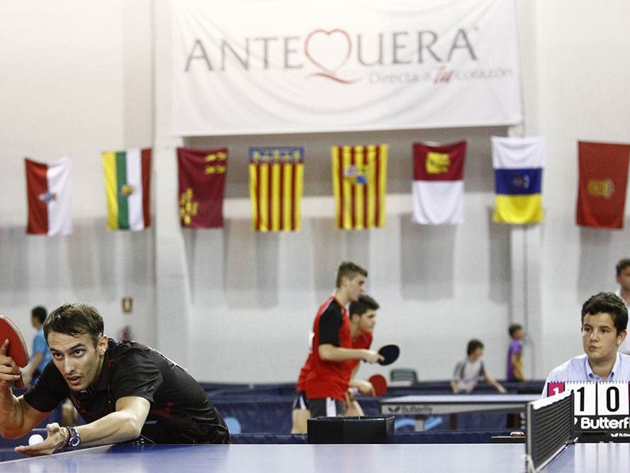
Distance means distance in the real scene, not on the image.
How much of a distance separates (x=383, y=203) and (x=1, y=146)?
610cm

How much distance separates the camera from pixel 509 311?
574 inches

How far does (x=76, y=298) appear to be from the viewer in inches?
612

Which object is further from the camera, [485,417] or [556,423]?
[485,417]

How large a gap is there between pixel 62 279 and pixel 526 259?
701cm

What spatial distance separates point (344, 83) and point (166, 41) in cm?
272

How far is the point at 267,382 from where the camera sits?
15145mm

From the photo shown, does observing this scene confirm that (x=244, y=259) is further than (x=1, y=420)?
Yes

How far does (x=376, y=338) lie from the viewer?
14.9 meters

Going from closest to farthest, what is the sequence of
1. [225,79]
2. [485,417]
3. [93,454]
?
[93,454]
[485,417]
[225,79]

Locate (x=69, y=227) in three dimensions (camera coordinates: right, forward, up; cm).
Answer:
(-358, 1480, 13)

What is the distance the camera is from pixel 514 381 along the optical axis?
44.9ft

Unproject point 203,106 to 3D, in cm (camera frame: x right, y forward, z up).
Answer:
(-159, 1450, 186)

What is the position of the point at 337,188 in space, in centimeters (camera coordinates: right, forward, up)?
(32, 1442, 67)

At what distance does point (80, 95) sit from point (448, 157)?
18.8 feet

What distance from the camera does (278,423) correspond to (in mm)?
10771

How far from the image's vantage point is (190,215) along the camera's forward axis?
47.9 feet

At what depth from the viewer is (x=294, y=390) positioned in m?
13.9

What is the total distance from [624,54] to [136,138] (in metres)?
7.27

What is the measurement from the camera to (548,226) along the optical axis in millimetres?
14676

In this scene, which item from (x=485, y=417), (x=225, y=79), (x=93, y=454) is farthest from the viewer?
(x=225, y=79)

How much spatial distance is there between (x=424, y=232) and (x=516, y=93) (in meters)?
2.41

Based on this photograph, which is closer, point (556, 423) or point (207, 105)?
point (556, 423)
